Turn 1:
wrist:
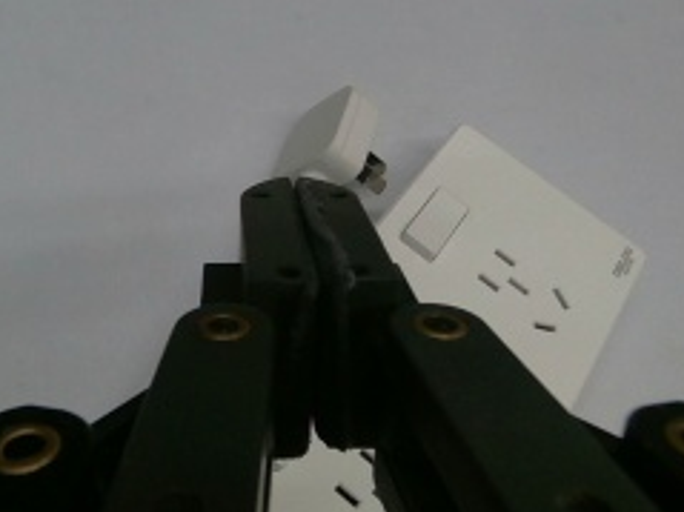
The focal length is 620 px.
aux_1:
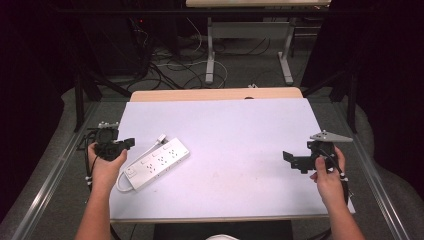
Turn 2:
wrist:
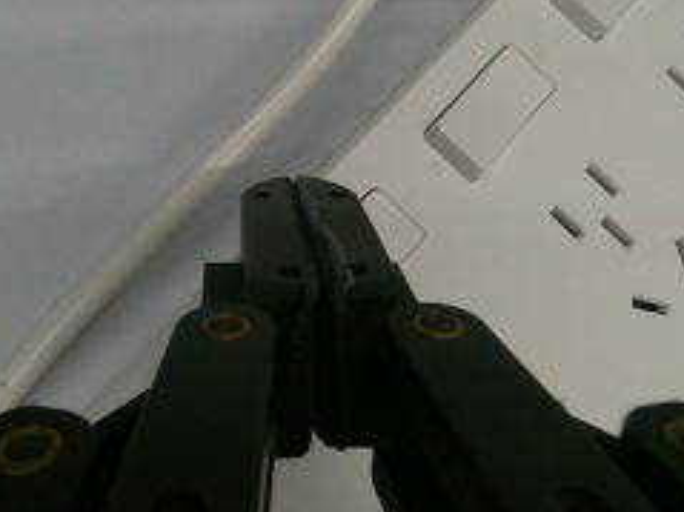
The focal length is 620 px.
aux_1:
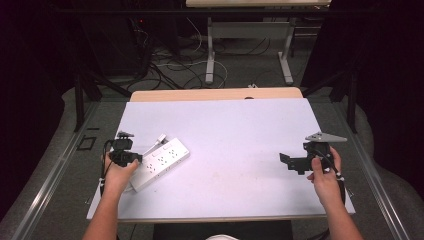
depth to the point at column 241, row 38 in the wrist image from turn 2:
14 centimetres.
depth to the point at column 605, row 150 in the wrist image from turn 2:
13 centimetres.
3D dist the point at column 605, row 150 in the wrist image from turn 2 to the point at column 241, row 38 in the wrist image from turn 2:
8 centimetres.
